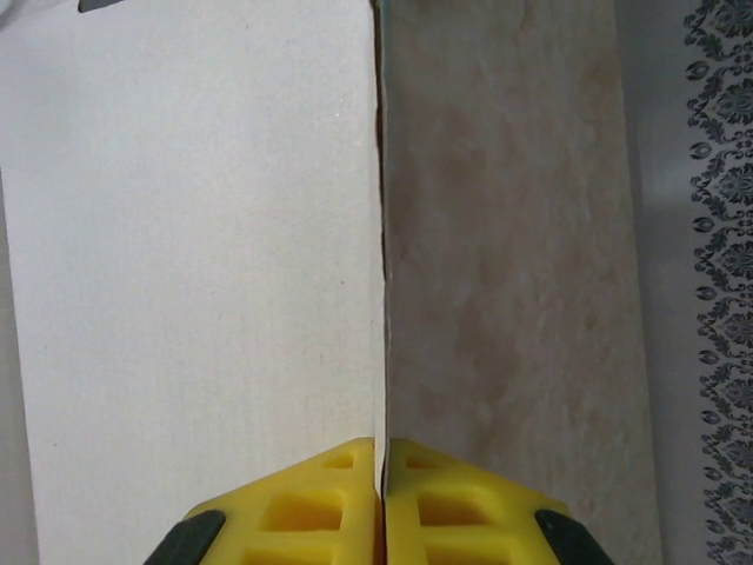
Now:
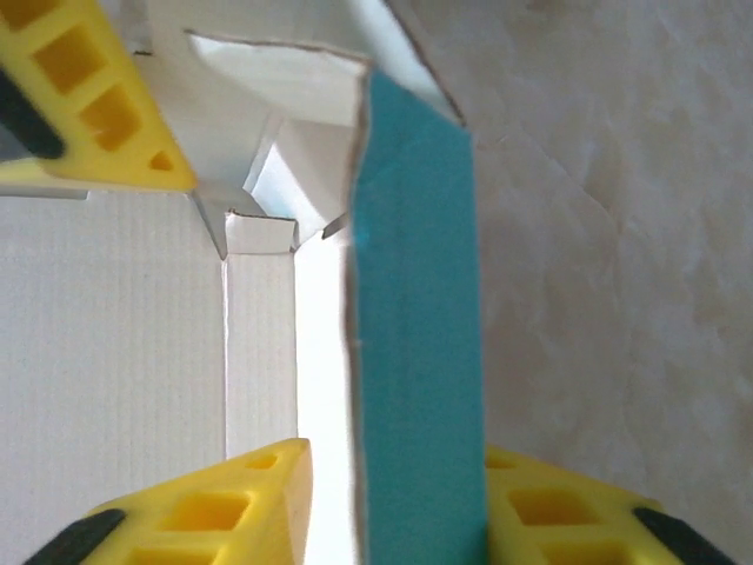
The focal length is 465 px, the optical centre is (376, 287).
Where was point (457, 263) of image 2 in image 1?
moved
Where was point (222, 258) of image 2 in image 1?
out of view
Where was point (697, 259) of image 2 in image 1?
[468, 293]
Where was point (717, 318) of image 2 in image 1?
[474, 349]
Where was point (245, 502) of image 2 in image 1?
on the gripper
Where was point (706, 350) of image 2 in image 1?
[460, 377]
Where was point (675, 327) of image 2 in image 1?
[437, 354]
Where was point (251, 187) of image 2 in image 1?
out of view
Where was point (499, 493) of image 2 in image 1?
on the gripper
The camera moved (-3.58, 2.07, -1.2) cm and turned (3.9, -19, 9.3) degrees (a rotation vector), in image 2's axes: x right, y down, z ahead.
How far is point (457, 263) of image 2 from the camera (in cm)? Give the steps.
Same point in image 1: it moved, so can't triangulate
Depth ~ 6.2 cm
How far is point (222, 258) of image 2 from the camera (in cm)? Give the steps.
Same point in image 1: out of view, so can't triangulate
Depth ~ 17.8 cm
